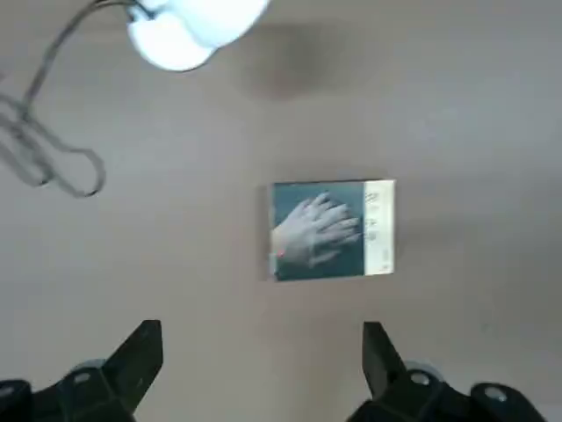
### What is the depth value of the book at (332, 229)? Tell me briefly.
In camera coordinates, the book at (332, 229) has a depth of 578 millimetres.

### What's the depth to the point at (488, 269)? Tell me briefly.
The camera is separated from the point at (488, 269) by 625 millimetres.

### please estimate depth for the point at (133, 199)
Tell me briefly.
The camera is separated from the point at (133, 199) by 577 millimetres.

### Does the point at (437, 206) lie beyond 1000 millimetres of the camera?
No

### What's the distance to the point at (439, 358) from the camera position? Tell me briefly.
The z-distance from the camera to the point at (439, 358) is 645 millimetres.

